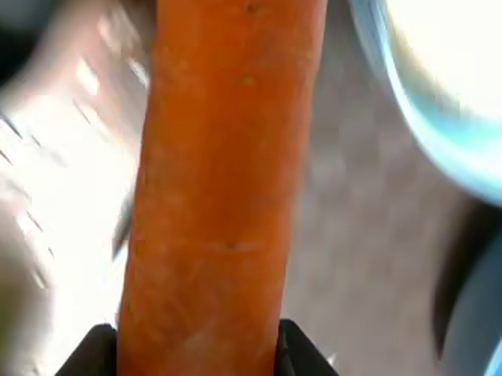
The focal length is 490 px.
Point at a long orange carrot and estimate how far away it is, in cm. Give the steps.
Pixel: (224, 129)
Edges: (141, 163), (297, 181)
Size in pixels = √((297 - 141)² + (181 - 163)²) = 157 px
Actual size ≈ 2.4 cm
Depth = focal length · actual size / size in pixels = 490 · 2.4 / 157 = 7.5 cm
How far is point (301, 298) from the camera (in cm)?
19.4
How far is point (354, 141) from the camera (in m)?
0.169
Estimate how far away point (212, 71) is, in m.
0.070
